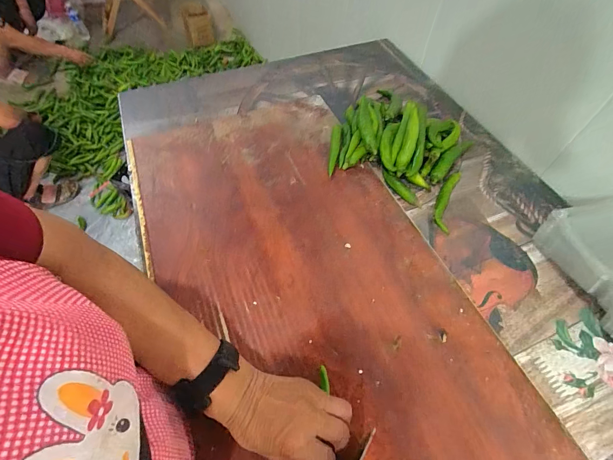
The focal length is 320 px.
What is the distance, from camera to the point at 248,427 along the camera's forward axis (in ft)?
0.983

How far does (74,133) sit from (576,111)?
6.840 feet

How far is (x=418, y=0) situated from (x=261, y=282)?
793 mm

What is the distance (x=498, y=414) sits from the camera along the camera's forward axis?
368 mm

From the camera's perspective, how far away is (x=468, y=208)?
559mm

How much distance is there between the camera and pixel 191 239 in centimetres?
49.7

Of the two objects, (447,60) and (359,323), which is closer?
(359,323)

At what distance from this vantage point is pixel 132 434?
0.195 meters

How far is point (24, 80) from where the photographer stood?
76.02 inches

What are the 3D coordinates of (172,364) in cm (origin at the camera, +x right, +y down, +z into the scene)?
(-11.7, 11.8, 28.3)

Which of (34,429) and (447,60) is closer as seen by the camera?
(34,429)

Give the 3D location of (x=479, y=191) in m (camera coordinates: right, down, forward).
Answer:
(0.315, -0.070, 0.586)

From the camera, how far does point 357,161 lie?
0.592 meters

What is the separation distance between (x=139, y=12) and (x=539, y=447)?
2.913 m

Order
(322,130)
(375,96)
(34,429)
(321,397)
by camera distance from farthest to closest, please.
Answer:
(375,96) > (322,130) > (321,397) > (34,429)

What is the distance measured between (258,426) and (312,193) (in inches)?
14.42

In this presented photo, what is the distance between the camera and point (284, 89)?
0.758m

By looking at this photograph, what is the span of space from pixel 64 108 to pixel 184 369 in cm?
213.8

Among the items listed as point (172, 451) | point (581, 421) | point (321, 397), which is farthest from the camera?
point (581, 421)

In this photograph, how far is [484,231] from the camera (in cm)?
53.4

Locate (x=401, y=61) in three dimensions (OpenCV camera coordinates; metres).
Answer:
(0.243, -0.429, 0.822)

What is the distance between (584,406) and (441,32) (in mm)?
937

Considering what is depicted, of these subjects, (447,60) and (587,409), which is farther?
(447,60)
